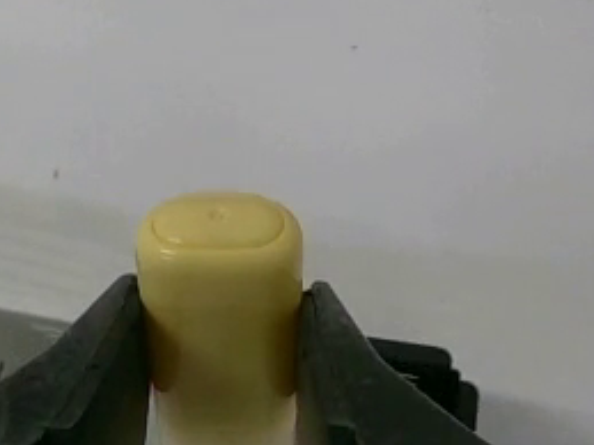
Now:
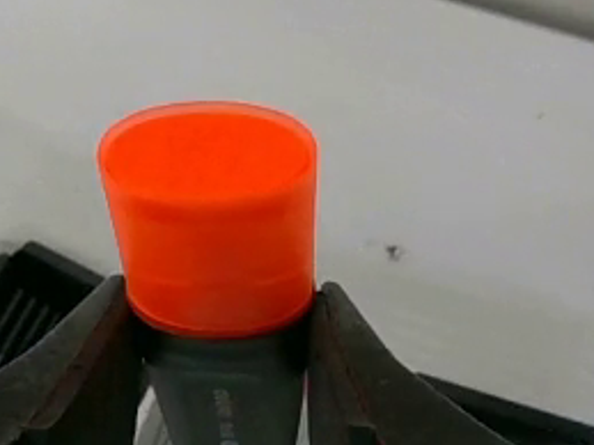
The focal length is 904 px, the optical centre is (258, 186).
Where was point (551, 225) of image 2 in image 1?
[377, 153]
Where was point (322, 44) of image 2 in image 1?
[116, 1]
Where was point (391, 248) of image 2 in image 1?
hidden
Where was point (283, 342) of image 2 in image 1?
moved
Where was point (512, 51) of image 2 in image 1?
out of view
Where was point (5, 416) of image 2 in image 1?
on the gripper
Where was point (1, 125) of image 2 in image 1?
out of view
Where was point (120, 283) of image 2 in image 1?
on the gripper
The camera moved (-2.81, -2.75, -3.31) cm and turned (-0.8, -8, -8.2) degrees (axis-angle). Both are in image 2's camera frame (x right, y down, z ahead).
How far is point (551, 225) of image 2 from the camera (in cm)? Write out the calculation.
Match in image 1: (377, 153)
Lens distortion: small
With the camera's turn undone = (377, 153) rotated by (0.8, 8, 8.2) degrees = (513, 166)
Shift in y = 166 − 225 = -59 px
Pixels from centre = 166 − 186 = -20 px
Depth = (focal length × move down − pixels from centre × move ahead) ÷ shift = (904 × (-2.75) − (-20) × (-3.31)) ÷ (-59) = (-2486 − 66.2) ÷ (-59) = -2552.2 ÷ (-59) = 43.3 cm
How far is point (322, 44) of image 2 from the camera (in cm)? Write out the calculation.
Match in image 1: (116, 1)
Lens distortion: small
With the camera's turn undone = (116, 1) rotated by (0.8, 8, 8.2) degrees = (271, -20)
Shift in y = -20 − 44 = -64 px
Pixels from centre = -20 − 186 = -206 px
Depth = (focal length × move down − pixels from centre × move ahead) ÷ shift = (904 × (-2.75) − (-206) × (-3.31)) ÷ (-64) = (-2486 − 681.86) ÷ (-64) = -3167.86 ÷ (-64) = 49.5 cm
